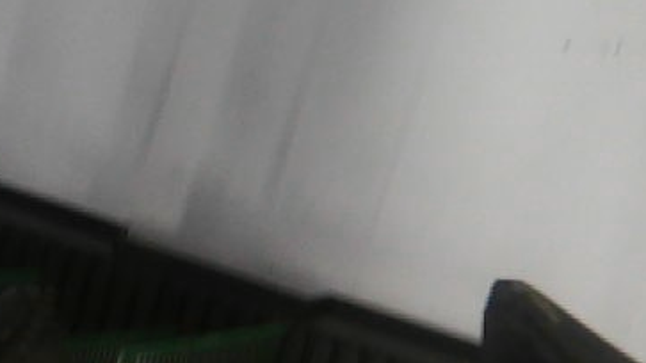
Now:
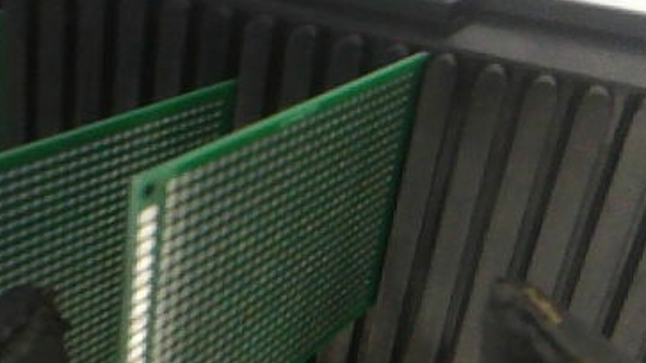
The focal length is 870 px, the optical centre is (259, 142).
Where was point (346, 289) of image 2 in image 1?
out of view
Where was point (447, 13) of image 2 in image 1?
[308, 309]
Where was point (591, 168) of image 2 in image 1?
out of view
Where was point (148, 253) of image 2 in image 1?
out of view
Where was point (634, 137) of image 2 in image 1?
out of view
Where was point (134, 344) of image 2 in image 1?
out of view
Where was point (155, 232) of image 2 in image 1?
out of view
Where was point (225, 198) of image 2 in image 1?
out of view
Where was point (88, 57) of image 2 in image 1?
[92, 308]
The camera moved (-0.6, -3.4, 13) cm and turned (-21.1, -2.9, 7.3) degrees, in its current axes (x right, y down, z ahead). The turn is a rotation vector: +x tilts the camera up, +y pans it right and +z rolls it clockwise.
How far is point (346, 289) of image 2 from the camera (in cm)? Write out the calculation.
In image 1: out of view, so can't triangulate
Estimated depth ≈ 18.0 cm
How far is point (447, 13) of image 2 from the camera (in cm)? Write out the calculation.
In image 1: (308, 309)
Lens distortion: small
Without the rotation = (308, 309) rotated by (21.1, 2.9, -7.3) degrees = (353, -25)
Disparity in x = 353 − 447 = -94 px
Pixels from centre = 353 − 259 = 94 px
Depth = (focal length × move right − pixels from centre × move ahead) ÷ disparity = (870 × (-0.6) − 94 × 13) ÷ (-94) = (-522 − 1222) ÷ (-94) = -1744 ÷ (-94) = 18.6 cm
